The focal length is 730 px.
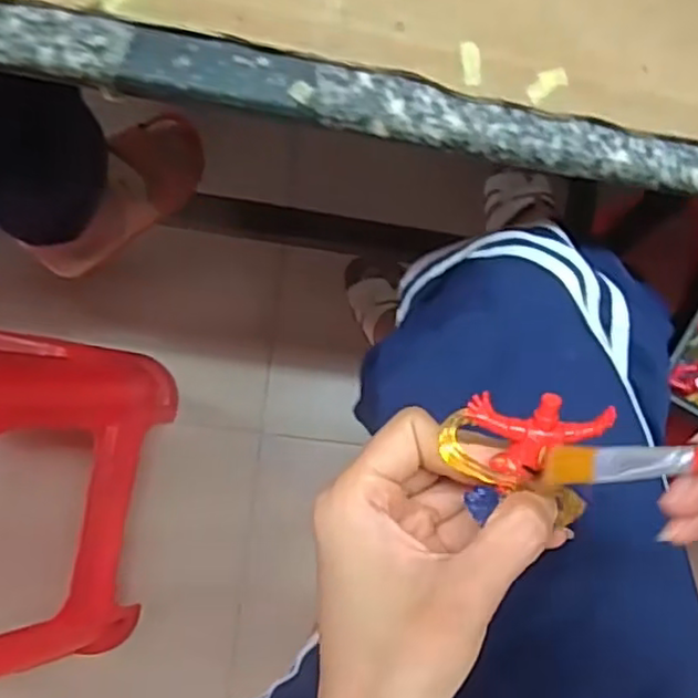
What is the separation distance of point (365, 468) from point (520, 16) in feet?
0.739

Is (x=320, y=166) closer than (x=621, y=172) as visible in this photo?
No

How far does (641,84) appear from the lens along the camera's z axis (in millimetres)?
335

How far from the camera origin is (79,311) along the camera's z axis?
1.287 metres

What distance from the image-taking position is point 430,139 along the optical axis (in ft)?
1.147

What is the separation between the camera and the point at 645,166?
33.8cm

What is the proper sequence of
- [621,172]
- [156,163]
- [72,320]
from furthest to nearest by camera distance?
[72,320] → [156,163] → [621,172]

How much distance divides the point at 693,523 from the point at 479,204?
0.814 meters

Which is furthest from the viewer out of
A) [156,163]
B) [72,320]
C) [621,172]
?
[72,320]

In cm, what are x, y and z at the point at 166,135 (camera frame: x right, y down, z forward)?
(-19.5, -23.8, 96.5)

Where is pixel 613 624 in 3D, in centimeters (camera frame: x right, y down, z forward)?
(13.8, 14.4, 34.7)

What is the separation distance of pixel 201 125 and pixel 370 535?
0.821 meters

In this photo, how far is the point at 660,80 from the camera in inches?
13.16

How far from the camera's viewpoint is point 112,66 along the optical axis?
0.364 metres

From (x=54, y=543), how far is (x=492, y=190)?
0.783 meters

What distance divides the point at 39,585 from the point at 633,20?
41.77 inches

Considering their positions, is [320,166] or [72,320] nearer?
[320,166]

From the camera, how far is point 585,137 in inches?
13.42

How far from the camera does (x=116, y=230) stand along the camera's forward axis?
0.945 meters

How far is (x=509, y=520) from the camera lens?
0.731ft

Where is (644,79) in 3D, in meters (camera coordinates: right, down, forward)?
(0.138, -0.123, 0.335)

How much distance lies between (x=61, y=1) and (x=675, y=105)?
0.269 meters
